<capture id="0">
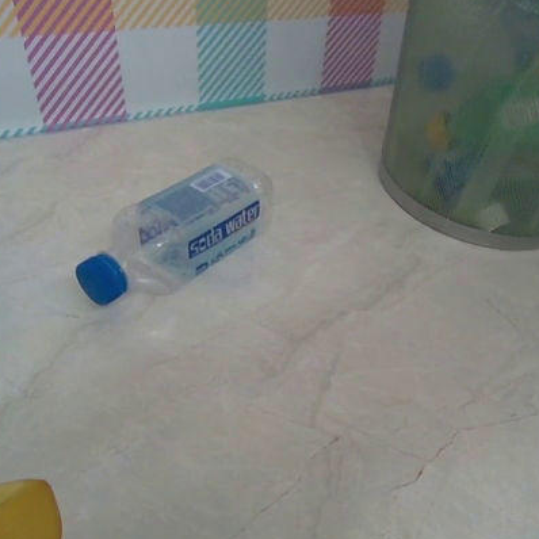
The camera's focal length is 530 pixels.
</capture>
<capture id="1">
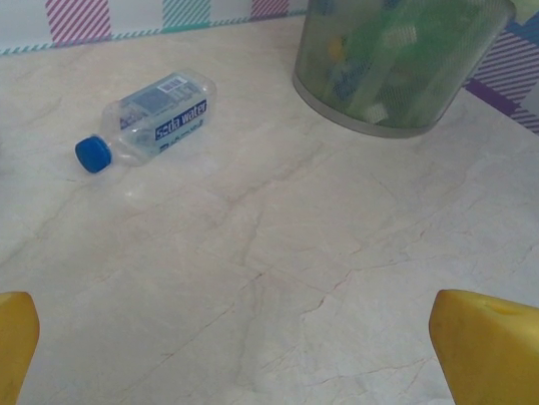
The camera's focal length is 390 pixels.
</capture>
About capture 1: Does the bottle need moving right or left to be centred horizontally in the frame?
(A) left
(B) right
B
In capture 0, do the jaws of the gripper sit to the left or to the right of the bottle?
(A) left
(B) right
B
